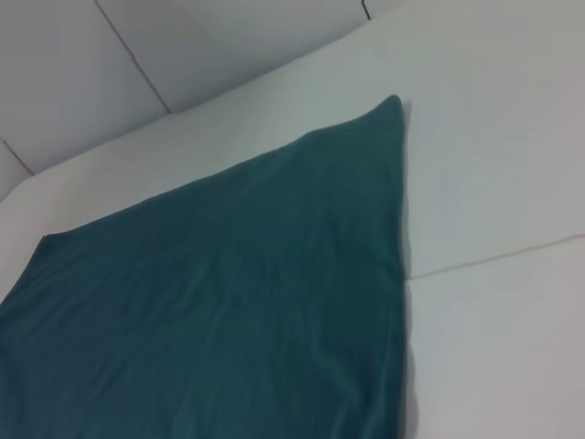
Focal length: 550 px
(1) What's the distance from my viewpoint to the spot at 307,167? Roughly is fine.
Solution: 57 centimetres, roughly.
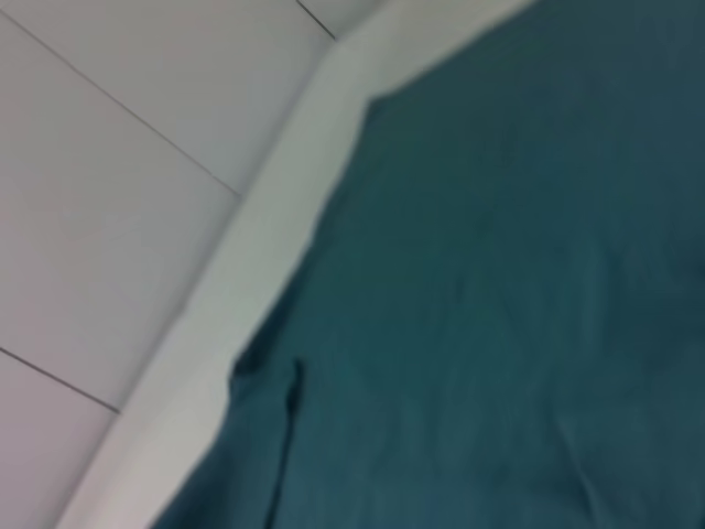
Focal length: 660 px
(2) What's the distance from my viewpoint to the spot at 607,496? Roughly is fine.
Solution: 29 centimetres, roughly.
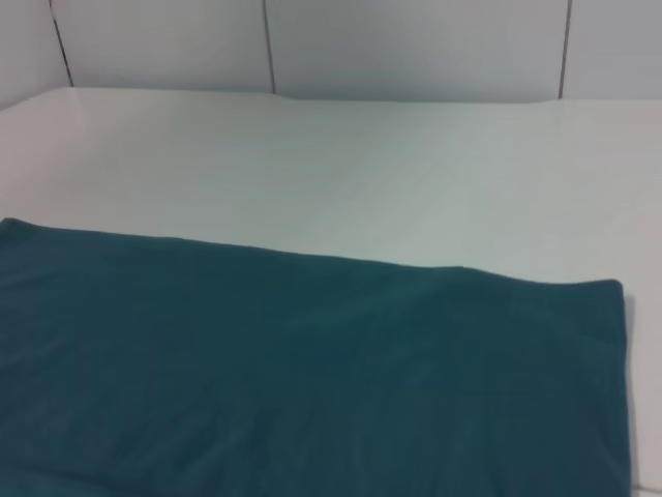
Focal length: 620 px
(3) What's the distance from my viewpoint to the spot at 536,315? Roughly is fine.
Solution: 41 centimetres, roughly.
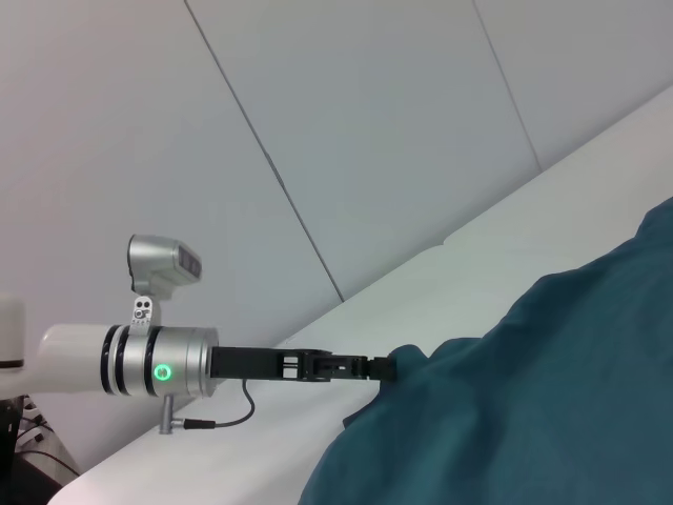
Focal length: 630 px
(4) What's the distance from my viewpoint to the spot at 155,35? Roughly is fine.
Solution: 78 centimetres, roughly.
